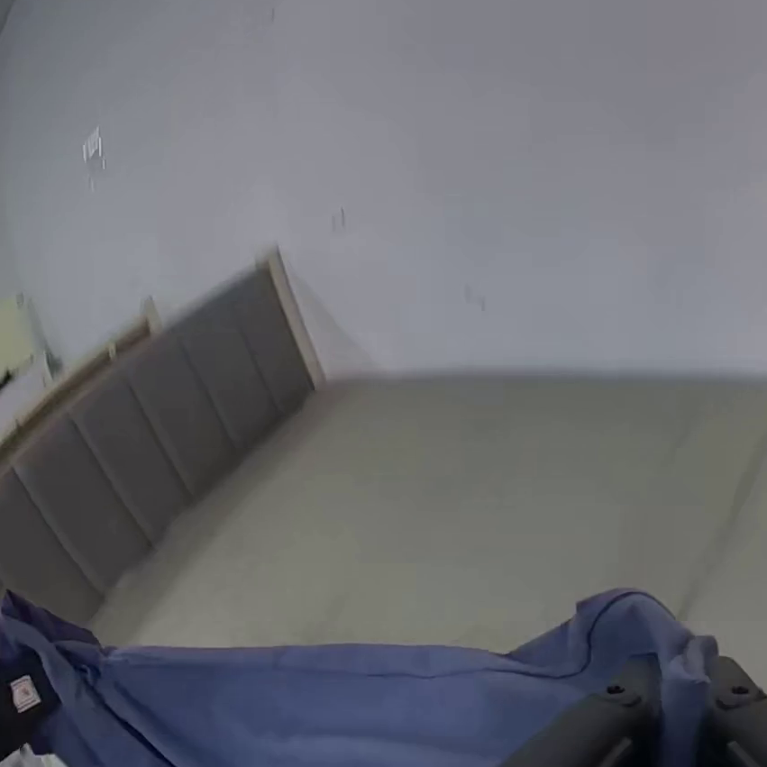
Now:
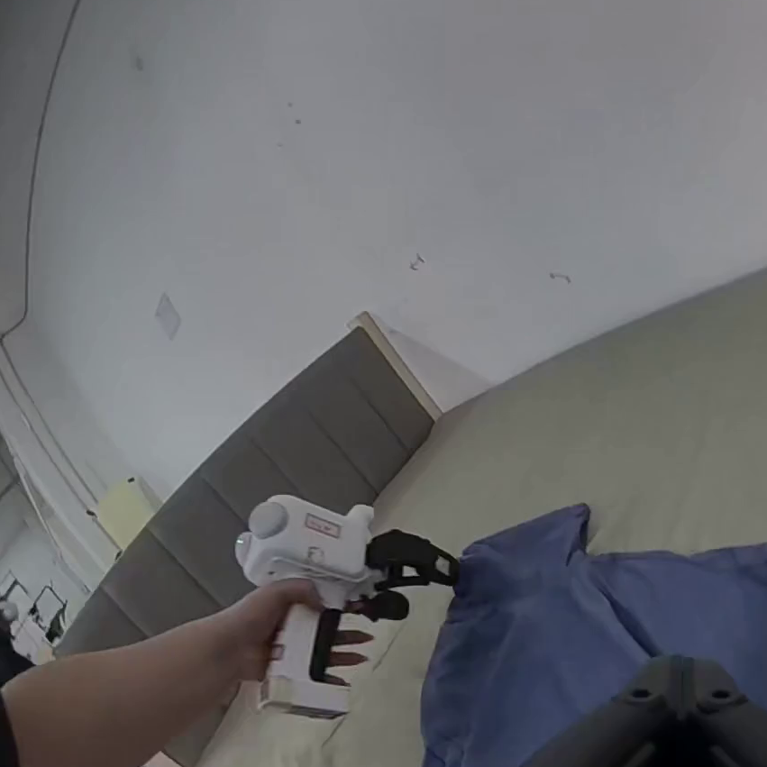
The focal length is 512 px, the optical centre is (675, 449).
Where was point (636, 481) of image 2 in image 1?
[475, 627]
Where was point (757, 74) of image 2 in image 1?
[756, 180]
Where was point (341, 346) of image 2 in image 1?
[242, 284]
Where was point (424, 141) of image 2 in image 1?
[387, 101]
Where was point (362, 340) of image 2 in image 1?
[264, 279]
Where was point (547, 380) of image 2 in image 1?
[430, 405]
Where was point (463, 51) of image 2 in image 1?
[462, 19]
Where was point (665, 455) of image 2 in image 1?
[508, 608]
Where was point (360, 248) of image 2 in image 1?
[289, 182]
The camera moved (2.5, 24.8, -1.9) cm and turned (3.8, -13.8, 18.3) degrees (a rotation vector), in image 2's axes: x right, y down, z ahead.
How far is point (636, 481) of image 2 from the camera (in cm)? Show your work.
Same point in image 1: (475, 627)
Lens distortion: too large to triangulate
Estimated depth ≈ 57.7 cm
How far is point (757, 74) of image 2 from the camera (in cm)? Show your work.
Same point in image 1: (756, 180)
Lens distortion: too large to triangulate
Estimated depth ≈ 77.3 cm
